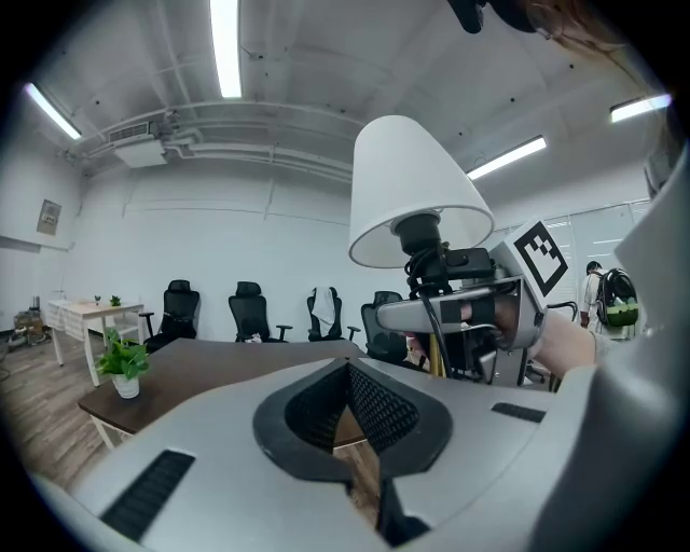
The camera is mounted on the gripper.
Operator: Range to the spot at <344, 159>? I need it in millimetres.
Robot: 2223 millimetres
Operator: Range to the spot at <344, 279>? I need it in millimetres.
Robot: 2425 millimetres
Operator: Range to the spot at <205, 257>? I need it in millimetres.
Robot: 1801 millimetres
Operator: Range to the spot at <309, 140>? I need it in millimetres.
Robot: 1918 millimetres
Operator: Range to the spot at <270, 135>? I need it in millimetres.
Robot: 1772 millimetres
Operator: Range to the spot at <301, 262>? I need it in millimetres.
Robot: 2240 millimetres
